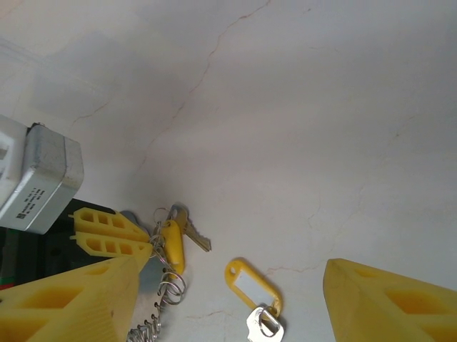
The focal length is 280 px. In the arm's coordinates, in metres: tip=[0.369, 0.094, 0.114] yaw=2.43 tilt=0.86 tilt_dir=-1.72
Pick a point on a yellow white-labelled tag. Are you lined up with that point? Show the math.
Yellow white-labelled tag: pixel (253, 283)
Going straight down, the gripper lands at: (314, 255)
Offset right in the picture ~ -0.043 m
Offset up in the picture ~ -0.021 m
Picture right, in the arm's axes = (cos(yaw), sin(yaw)) = (cos(2.43), sin(2.43)) = (-0.757, 0.653)
Picture up, in the arm's axes = (-sin(yaw), cos(yaw)) = (-0.653, -0.757)
Move = offset right * picture right + offset up * picture up = -0.043 * (-0.757, 0.653) + (-0.021) * (-0.653, -0.757) = (0.046, -0.012) m
New position = tip + move = (0.369, 0.094) + (0.046, -0.012) = (0.415, 0.082) m
Length of the move = sqrt(0.046**2 + (-0.012)**2) = 0.048 m
Lined up (within 0.02 m)? 0.048 >= 0.02, so no
